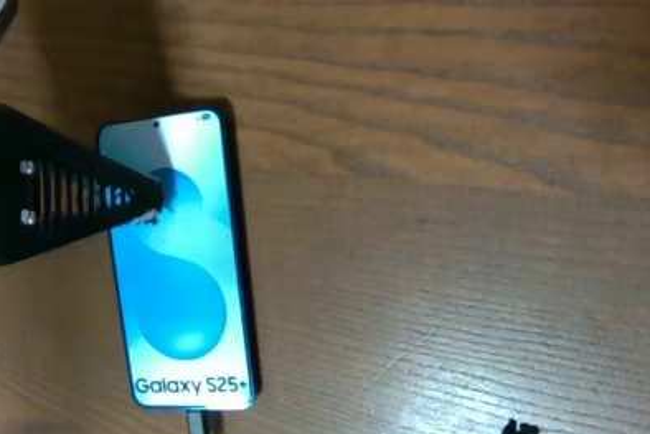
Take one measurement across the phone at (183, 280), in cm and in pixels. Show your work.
Actual span ≈ 15.7 cm
Edges: (164, 115), (198, 409)
Span in the image = sqrt((198 - 164)^2 + (409 - 115)^2) = 296 px
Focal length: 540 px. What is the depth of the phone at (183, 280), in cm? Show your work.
Depth = focal length * actual span / span in the image = 540 * 15.7 / 296 = 28.6 cm
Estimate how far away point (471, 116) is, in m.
0.220
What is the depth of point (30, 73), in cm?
33.3
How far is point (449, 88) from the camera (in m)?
0.222
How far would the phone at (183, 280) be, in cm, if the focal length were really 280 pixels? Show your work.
Depth = focal length * actual span / span in the image = 280 * 15.7 / 296 = 14.9 cm
